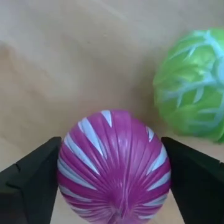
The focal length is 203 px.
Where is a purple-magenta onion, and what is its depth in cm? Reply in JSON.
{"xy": [113, 163], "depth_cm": 7.4}
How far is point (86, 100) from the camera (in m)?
0.112
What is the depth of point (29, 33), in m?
0.105
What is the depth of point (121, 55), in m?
0.108
